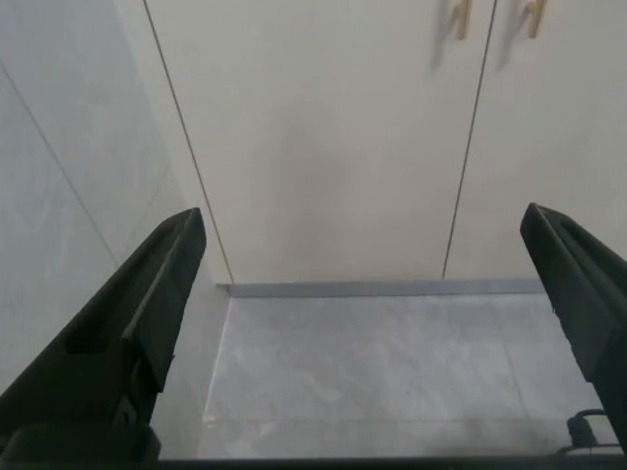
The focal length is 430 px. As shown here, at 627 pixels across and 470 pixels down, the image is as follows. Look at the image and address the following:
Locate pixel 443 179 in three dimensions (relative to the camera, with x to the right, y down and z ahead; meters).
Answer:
(0.198, -0.084, 0.641)

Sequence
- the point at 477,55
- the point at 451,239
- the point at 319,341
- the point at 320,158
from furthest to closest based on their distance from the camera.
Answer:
1. the point at 319,341
2. the point at 451,239
3. the point at 320,158
4. the point at 477,55

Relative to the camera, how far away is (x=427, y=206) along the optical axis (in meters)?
0.679

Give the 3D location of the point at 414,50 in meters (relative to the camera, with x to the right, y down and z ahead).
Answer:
(0.123, -0.224, 0.512)

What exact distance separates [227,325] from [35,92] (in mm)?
584

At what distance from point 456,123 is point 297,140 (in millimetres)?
221

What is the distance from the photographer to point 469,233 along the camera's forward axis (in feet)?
2.348

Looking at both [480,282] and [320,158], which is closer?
[320,158]

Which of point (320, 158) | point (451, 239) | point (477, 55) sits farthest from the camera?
point (451, 239)

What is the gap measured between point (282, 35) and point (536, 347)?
71.9cm

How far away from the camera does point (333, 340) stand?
2.797 ft

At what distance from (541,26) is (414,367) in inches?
23.27

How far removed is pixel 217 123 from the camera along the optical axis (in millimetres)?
593

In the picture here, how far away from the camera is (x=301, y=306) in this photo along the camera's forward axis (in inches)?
35.98

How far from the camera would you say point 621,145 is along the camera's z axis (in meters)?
0.590

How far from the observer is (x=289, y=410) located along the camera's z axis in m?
0.759

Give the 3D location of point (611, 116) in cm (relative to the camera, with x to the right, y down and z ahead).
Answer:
(40.8, -16.2, 56.1)

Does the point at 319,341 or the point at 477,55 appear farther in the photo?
the point at 319,341

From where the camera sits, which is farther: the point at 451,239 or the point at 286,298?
the point at 286,298

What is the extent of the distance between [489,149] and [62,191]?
535 mm

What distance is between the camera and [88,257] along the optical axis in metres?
0.467

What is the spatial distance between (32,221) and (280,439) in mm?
529

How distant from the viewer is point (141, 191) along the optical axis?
1.872ft
